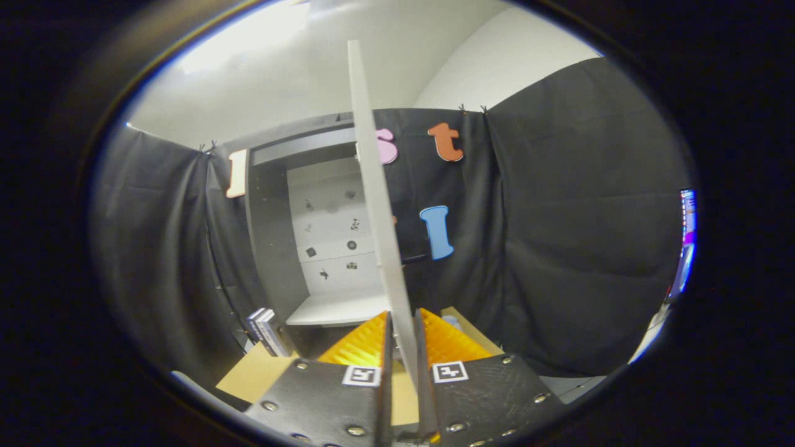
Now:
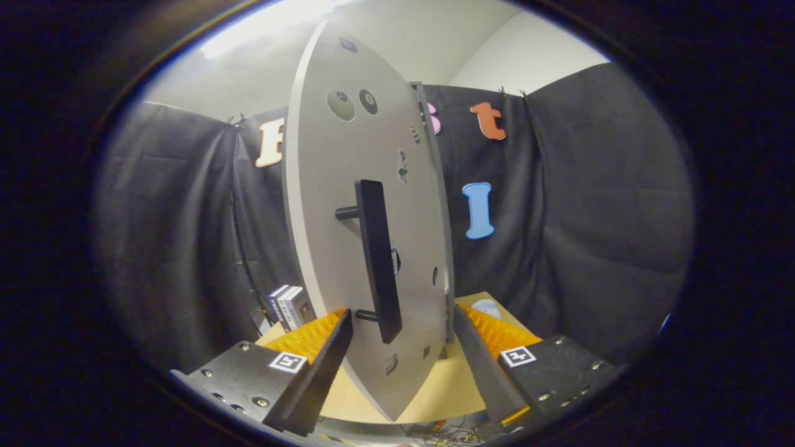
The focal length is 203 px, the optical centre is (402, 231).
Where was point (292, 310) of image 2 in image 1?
[270, 331]
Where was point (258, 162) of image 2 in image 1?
[228, 193]
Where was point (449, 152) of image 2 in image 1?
[405, 178]
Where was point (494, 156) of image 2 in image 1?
[451, 177]
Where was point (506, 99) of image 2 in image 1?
[465, 116]
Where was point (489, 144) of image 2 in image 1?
[446, 167]
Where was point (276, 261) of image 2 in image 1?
[251, 286]
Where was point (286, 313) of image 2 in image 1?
[264, 333]
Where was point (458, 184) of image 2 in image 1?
[415, 209]
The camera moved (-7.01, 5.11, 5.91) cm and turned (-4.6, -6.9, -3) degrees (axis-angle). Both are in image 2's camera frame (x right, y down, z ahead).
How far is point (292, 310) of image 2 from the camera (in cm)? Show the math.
Same point in image 1: (270, 331)
Lens distortion: too large to triangulate
Depth by eye ≈ 60.2 cm
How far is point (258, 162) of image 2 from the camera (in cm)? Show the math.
Same point in image 1: (228, 193)
Lens distortion: too large to triangulate
Depth by eye ≈ 72.9 cm
